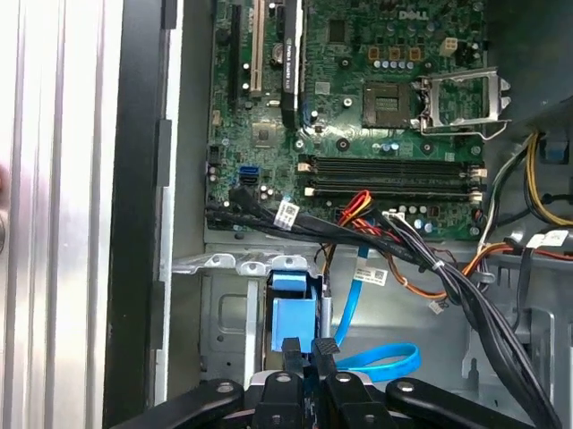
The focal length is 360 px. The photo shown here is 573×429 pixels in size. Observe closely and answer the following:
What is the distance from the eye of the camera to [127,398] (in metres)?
0.158

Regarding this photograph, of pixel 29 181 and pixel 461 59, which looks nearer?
pixel 461 59

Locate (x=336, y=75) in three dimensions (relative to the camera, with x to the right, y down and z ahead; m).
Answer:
(0.047, -0.130, 0.321)

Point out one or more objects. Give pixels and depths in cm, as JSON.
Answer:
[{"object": "green motherboard", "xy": [358, 99], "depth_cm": 31.9}]

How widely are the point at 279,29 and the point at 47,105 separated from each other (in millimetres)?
236

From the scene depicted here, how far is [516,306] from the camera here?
0.243 m

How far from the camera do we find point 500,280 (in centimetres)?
27.3

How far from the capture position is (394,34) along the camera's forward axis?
1.051 ft

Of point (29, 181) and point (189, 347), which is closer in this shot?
point (189, 347)

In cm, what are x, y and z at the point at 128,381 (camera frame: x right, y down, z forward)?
(-7.0, 7.3, 15.8)

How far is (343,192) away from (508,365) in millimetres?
167

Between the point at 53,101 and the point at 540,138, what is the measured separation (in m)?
0.450

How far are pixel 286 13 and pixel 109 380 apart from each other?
25.4 centimetres

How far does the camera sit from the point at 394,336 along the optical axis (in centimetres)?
32.8

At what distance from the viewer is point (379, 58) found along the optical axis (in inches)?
12.56

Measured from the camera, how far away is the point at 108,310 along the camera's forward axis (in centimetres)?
15.9

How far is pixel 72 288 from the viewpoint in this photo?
1.109ft

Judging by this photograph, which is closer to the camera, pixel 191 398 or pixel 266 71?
pixel 191 398
